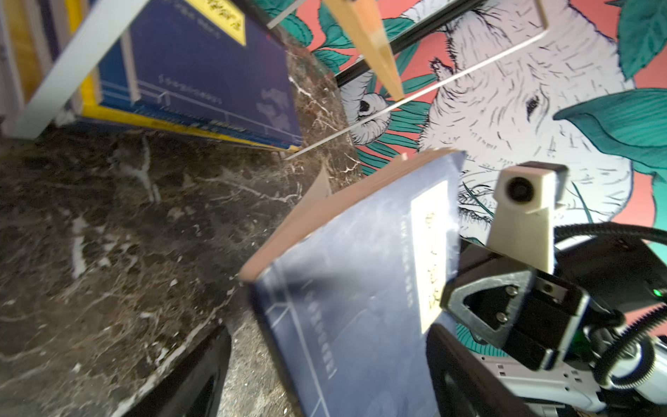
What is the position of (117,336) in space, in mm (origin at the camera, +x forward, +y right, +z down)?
(168, -155, 86)

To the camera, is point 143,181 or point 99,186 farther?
point 143,181

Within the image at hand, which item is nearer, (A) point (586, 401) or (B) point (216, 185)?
(B) point (216, 185)

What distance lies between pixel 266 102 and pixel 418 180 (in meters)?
0.203

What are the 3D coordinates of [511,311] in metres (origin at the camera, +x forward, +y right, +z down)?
(0.193, 0.139, 0.075)

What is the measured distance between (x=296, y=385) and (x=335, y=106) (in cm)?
70.7

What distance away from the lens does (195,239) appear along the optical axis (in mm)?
234

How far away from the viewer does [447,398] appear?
0.084 m

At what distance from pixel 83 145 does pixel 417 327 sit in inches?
10.65

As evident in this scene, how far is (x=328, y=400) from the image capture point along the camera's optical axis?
110 mm

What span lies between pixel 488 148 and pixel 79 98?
0.811 meters

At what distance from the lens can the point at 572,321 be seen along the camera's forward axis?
0.183 meters

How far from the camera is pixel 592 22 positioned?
1.865 feet

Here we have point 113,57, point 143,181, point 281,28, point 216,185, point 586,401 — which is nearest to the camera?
point 113,57

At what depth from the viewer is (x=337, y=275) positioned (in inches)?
3.86

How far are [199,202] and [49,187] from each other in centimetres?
10.6

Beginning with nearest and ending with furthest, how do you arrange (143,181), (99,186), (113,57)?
1. (113,57)
2. (99,186)
3. (143,181)

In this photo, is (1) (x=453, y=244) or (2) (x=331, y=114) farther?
(2) (x=331, y=114)

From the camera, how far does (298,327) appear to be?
3.51 inches

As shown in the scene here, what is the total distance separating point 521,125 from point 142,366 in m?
0.860

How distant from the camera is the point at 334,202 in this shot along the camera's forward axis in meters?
0.104

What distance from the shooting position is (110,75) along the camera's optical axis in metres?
0.135

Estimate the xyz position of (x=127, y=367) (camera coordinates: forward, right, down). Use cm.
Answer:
(16.9, -14.8, 10.6)
